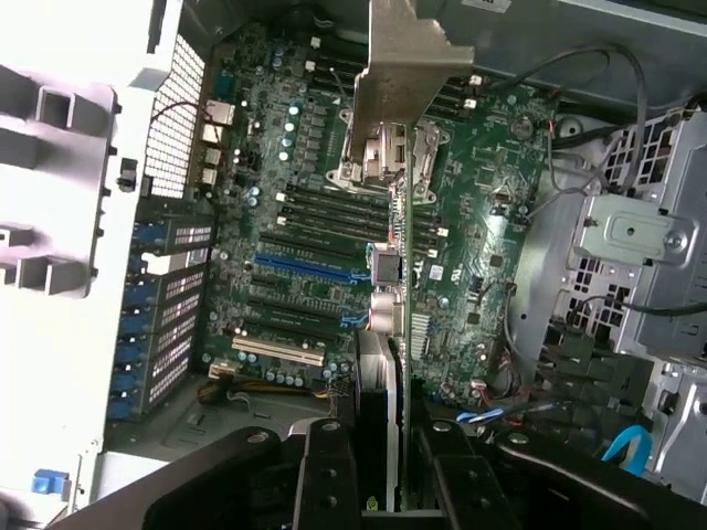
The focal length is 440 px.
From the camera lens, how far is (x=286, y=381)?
1.356 feet

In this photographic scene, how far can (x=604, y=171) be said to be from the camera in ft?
1.334

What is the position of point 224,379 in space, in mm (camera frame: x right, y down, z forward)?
(-107, 92, 365)

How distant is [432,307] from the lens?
413mm

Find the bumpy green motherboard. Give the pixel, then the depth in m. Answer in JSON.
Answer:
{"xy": [299, 221], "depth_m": 0.400}

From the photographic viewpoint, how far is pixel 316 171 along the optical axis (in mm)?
397

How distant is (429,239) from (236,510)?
33.2cm

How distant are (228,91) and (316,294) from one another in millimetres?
199

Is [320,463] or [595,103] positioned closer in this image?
[320,463]

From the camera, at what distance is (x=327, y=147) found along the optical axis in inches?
15.52

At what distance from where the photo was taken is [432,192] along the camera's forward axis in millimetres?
400

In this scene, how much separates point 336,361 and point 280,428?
3.50 inches

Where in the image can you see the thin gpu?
(408, 77)

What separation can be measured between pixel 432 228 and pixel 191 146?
8.66 inches

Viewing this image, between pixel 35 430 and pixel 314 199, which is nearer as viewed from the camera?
pixel 314 199

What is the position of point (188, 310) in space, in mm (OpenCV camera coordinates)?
(-141, 35, 374)

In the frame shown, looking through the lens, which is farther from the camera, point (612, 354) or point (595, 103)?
point (595, 103)

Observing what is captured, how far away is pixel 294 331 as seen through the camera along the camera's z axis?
0.411 metres

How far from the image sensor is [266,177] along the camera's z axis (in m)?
0.397
